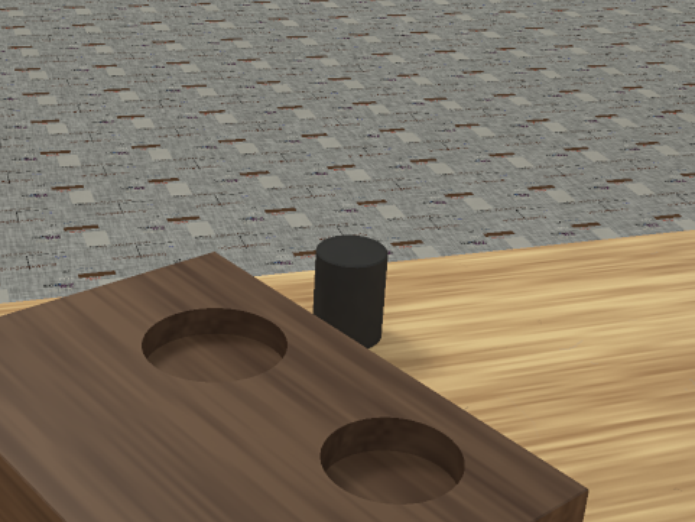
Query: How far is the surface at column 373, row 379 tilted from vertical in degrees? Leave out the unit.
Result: 90
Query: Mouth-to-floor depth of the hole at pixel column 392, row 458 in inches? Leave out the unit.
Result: 0.5
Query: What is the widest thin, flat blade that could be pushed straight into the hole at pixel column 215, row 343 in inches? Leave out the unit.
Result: 2.0
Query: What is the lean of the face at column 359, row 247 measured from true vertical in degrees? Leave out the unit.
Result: 90
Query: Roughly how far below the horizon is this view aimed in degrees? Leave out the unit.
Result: 27
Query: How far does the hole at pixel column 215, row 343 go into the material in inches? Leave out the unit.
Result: 0.4
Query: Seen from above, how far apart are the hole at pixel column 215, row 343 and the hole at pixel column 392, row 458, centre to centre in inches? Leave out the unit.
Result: 3.4
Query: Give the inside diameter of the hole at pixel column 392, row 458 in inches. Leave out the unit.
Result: 1.7
